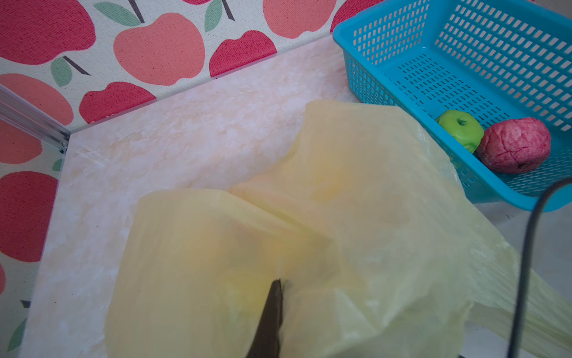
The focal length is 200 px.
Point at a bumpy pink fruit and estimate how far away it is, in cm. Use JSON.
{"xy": [513, 149], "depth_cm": 25.0}
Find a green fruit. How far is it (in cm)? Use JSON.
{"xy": [457, 122], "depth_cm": 27.3}
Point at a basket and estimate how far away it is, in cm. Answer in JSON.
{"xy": [479, 57], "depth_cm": 35.6}
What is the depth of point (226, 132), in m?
0.418
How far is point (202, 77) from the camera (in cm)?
52.4
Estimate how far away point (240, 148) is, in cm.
39.4
